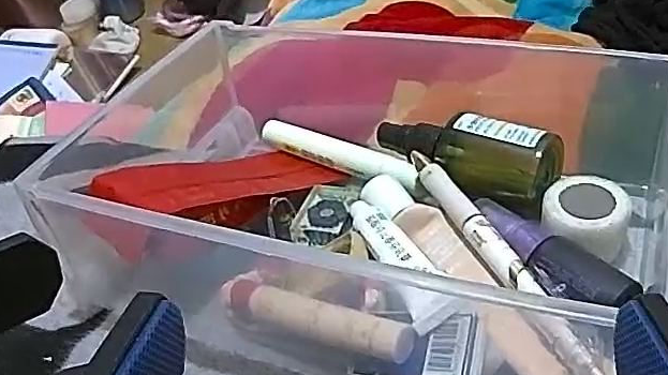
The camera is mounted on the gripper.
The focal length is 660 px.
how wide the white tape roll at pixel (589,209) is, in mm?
39 mm.
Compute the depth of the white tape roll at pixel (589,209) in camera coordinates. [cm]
27.6 cm.
